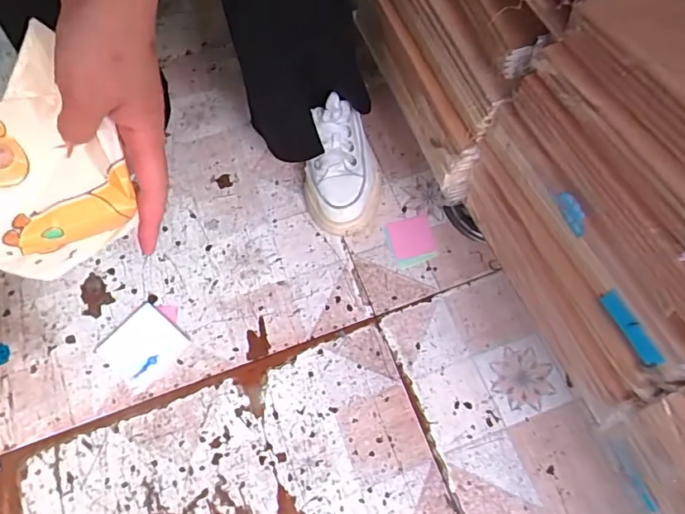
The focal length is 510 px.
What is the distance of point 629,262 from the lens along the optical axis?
14.42 inches

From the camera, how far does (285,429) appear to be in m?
0.56

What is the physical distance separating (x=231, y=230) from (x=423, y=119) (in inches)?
11.15

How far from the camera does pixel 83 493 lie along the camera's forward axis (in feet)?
1.78

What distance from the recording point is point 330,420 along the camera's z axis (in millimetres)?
569

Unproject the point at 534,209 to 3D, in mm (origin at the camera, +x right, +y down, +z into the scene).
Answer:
(170, -42, 452)

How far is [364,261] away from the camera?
65.0cm

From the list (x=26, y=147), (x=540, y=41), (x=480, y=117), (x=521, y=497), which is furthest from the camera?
(x=521, y=497)

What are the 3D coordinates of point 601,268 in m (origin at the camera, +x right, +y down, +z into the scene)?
(0.202, 0.009, 0.398)

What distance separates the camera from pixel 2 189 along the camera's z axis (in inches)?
12.61

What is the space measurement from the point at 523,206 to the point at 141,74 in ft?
1.11

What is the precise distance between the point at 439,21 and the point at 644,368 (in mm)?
372

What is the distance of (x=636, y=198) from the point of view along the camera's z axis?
13.99 inches

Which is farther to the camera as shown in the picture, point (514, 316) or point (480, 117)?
point (514, 316)

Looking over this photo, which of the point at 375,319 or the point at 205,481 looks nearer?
the point at 205,481

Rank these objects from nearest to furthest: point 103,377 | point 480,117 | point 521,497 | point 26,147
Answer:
point 26,147 < point 480,117 < point 521,497 < point 103,377

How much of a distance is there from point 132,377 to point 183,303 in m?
0.10

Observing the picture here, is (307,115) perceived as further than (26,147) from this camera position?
Yes

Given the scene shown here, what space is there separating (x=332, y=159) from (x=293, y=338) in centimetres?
22.3

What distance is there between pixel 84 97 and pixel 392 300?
0.42 meters

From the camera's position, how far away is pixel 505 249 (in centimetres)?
52.5

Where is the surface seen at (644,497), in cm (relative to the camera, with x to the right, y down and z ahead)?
(26.2, 20.8, 44.8)

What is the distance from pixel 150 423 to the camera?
57.0 centimetres
